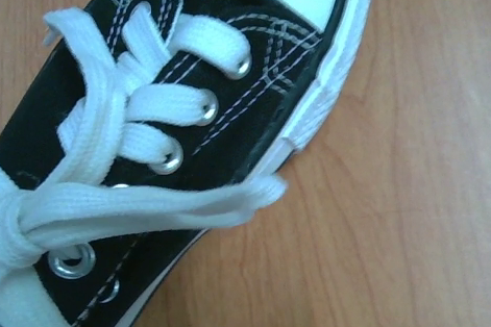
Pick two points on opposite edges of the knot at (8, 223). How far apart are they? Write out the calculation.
Physical size ≈ 1.7 cm
Edges: (1, 198), (20, 267)
Apparent size = √((20 − 1)² + (267 − 198)²) = 72 px
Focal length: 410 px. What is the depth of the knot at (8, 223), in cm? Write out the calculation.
Distance = focal length × physical size / apparent size = 410 × 1.7 / 72 = 9.7 cm
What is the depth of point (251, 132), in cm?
11.3
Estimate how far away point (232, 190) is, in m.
0.105
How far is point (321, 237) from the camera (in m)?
0.146
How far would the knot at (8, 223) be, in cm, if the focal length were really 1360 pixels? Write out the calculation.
Distance = focal length × physical size / apparent size = 1360 × 1.7 / 72 = 32.1 cm
